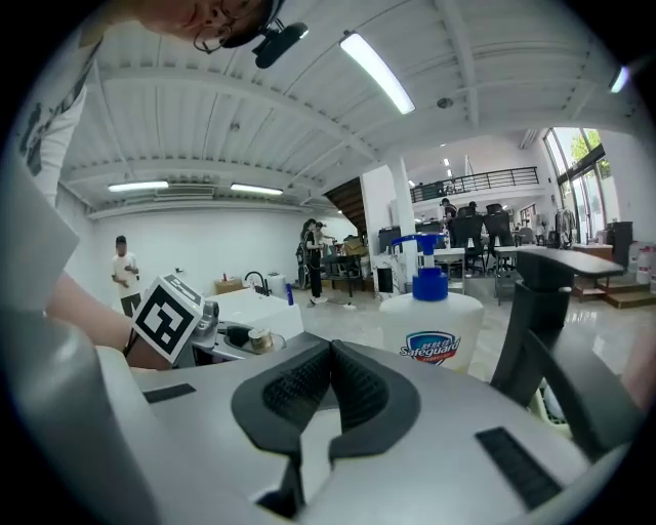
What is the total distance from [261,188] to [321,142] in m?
1.66

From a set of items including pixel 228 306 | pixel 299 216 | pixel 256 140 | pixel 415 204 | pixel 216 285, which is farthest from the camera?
pixel 415 204

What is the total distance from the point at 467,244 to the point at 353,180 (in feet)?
10.20

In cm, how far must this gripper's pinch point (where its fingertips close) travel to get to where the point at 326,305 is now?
312.0

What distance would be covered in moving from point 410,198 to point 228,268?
4.92 meters

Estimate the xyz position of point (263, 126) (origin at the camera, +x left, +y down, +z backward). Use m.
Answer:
(1.027, -2.101, -1.825)

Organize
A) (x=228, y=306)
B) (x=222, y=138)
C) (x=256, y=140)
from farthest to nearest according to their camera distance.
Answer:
1. (x=256, y=140)
2. (x=222, y=138)
3. (x=228, y=306)

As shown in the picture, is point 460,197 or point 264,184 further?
point 460,197

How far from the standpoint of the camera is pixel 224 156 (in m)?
2.26

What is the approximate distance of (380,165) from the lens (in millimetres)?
2985

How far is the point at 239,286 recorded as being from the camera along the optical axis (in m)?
3.41

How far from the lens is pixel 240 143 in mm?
2041

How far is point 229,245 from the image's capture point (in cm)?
402.9

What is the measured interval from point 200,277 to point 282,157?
12.122 ft

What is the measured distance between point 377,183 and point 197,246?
5195 mm

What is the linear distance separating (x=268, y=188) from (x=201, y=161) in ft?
5.02

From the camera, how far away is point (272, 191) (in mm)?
3405

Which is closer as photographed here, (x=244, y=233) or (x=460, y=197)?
(x=244, y=233)

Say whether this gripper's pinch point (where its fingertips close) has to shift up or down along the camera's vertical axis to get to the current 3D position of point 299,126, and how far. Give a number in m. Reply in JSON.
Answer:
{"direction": "up", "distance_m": 2.226}

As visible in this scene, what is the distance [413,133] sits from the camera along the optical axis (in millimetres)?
2223

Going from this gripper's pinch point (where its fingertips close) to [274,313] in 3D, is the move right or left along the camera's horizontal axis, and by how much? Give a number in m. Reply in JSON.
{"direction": "left", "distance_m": 0.458}

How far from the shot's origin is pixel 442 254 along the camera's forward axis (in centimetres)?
217.9

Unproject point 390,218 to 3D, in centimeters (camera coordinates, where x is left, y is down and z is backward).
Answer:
(-172.4, -128.2, -426.3)

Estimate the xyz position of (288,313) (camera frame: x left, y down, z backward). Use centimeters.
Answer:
(36.7, 43.8, -129.2)

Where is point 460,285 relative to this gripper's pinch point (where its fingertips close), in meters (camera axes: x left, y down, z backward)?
(-2.175, 0.324, -2.028)

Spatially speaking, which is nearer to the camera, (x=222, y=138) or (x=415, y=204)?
(x=222, y=138)

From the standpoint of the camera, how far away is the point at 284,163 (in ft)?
9.76
